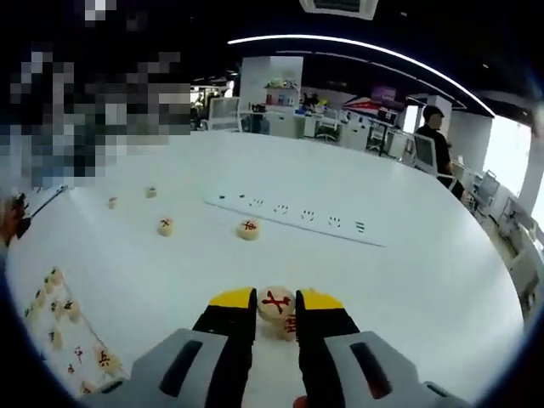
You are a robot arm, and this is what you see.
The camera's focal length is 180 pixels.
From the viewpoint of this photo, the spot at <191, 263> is eighteen centimetres away.
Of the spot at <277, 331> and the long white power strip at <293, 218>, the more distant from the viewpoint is the long white power strip at <293, 218>.
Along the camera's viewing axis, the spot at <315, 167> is forty-seven centimetres out.
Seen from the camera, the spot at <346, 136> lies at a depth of two hundred fifty-one centimetres.
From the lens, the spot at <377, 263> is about nineteen centimetres away.
